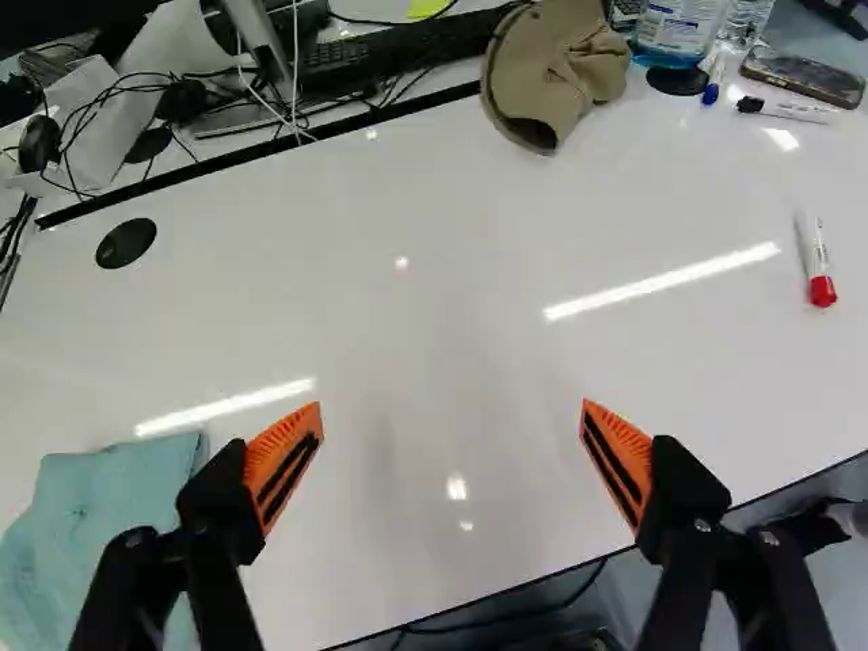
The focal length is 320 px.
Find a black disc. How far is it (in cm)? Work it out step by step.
Location: (682, 82)
Edge pixels: (648, 81), (707, 81)
Size in pixels = 707 - 648 = 59 px
Real size: about 7.8 cm
Depth = focal length * real size / size in pixels = 320 * 7.8 / 59 = 42.3 cm
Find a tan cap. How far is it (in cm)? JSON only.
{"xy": [556, 61], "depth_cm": 43.8}
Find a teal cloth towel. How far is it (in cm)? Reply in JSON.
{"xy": [95, 495], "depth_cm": 25.7}
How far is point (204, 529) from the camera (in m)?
0.10
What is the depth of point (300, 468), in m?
0.16
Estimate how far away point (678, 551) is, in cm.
9.5
